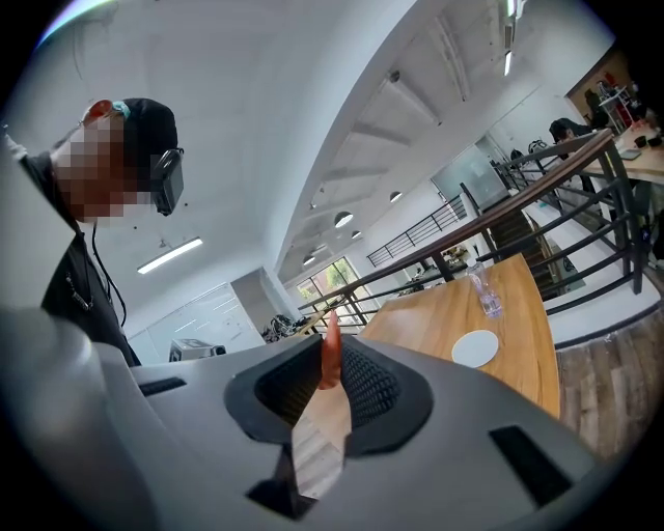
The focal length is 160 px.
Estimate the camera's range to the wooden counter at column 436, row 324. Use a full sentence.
The distance between the lens and the wooden counter at column 436, row 324 is 1.9 feet.
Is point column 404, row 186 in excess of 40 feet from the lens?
nope
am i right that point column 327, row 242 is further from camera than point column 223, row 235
yep
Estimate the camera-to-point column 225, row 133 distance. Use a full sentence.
The z-distance from the camera to point column 225, row 133 is 5.1 feet.
